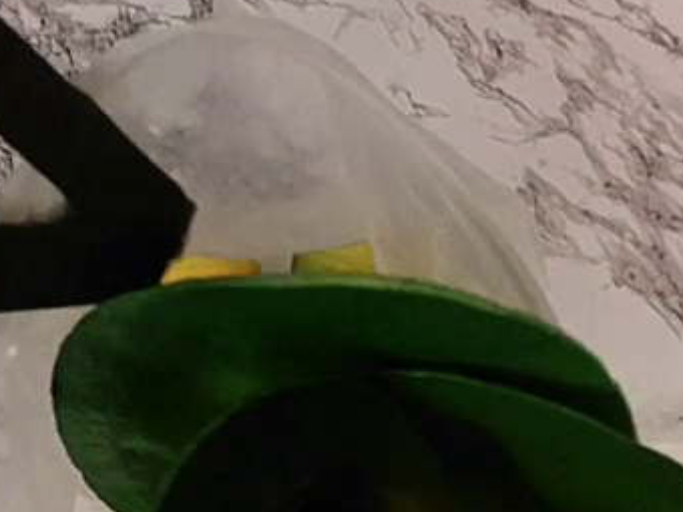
### Can you tell how far the surface at x=651, y=65 is from the camera, in millimeters?
371

### the depth at the surface at x=123, y=137, in millimeters?
79

### I want to know how far the surface at x=551, y=67 is from the camera. (Unit: millimeters)
369

### Let me know the depth of the surface at x=585, y=217. (Unit: millimeters)
343

### Find the depth of the surface at x=629, y=179. (Unit: millimeters)
349

### How far into the scene is the surface at x=360, y=7, counting from the camera, in millimeters?
381

